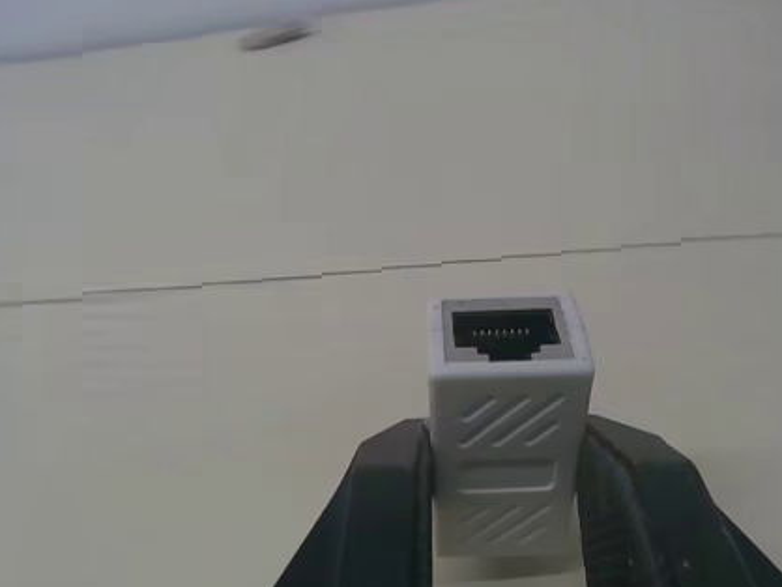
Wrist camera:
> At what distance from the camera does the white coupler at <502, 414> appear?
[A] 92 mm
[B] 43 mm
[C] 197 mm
[A] 92 mm
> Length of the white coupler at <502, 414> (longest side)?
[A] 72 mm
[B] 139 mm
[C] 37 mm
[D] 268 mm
[C] 37 mm
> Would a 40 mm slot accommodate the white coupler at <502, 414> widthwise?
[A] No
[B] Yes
[B] Yes
